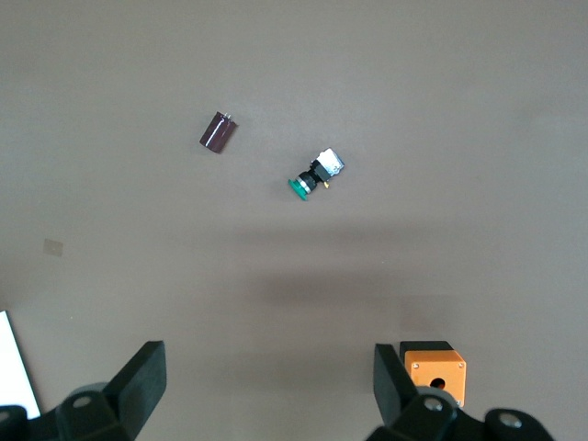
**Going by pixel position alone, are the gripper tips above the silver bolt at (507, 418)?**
yes

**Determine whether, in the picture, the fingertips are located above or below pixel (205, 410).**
above

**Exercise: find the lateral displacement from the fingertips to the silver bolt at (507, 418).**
right by 6.8 centimeters

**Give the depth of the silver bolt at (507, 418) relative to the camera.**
9.6 centimeters

